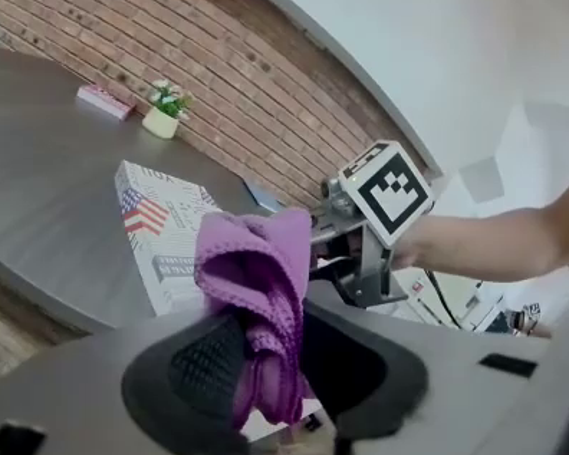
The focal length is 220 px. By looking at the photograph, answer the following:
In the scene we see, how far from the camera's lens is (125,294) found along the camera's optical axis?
16.4cm

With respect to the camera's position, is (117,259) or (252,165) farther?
(252,165)

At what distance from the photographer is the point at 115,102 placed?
19.01 inches

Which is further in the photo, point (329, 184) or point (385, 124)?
point (385, 124)

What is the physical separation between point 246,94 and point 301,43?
1.051ft

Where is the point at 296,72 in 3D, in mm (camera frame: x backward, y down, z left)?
(-758, -637, -61)

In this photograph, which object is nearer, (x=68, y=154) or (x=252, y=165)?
(x=68, y=154)

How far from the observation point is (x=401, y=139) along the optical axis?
104.3cm

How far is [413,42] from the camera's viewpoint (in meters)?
0.676

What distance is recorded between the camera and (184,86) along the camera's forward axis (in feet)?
2.192

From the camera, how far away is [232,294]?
0.087 m

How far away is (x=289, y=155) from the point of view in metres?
0.925

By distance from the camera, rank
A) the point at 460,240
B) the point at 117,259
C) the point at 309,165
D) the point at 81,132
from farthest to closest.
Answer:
the point at 309,165, the point at 81,132, the point at 460,240, the point at 117,259

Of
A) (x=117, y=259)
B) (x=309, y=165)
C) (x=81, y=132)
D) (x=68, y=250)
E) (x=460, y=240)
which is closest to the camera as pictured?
(x=68, y=250)

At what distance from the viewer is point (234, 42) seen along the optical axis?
2.089ft

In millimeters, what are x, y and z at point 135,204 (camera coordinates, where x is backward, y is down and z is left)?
(-219, -23, 173)

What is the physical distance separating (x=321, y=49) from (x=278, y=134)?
0.420 meters

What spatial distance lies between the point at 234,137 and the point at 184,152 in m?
0.245

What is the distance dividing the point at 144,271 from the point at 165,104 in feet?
2.014

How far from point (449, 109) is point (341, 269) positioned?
47.13 inches

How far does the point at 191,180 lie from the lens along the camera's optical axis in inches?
19.85

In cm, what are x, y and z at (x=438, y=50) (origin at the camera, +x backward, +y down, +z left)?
(-71.8, -80.9, -77.1)

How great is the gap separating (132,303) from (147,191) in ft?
0.517
